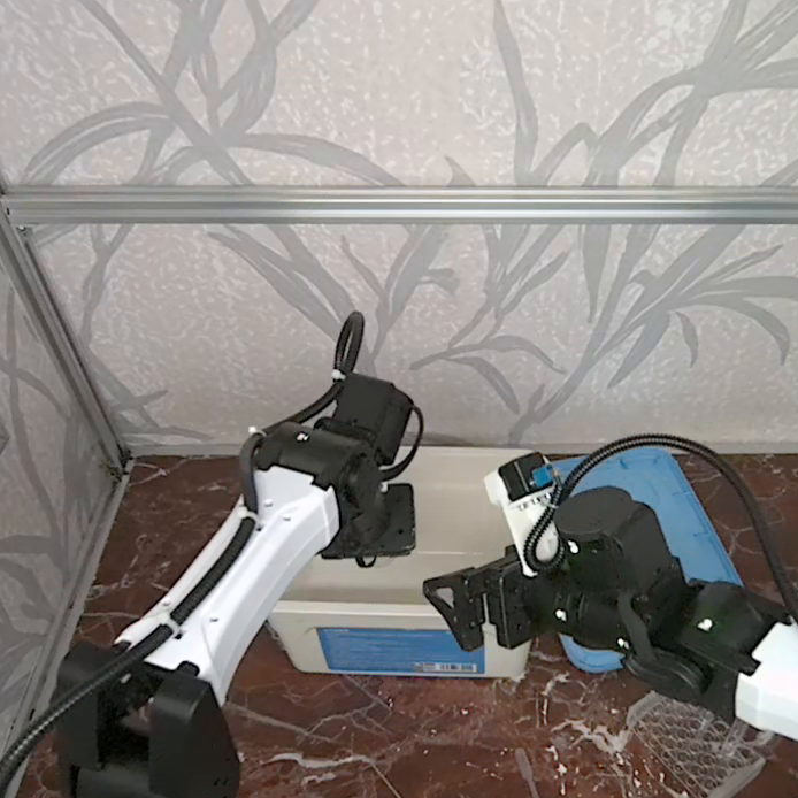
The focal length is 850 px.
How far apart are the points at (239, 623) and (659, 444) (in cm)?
33.8
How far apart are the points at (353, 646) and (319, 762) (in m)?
0.132
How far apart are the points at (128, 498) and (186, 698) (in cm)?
79.7
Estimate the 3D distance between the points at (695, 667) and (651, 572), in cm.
7.0
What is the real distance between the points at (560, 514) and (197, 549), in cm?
69.3
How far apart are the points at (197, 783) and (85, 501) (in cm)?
84.6
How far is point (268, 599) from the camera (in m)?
0.577
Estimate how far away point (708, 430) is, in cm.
125.4
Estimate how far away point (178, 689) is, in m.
0.485
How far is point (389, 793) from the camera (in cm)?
91.3
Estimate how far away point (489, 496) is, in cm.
68.7
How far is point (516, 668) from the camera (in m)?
0.983
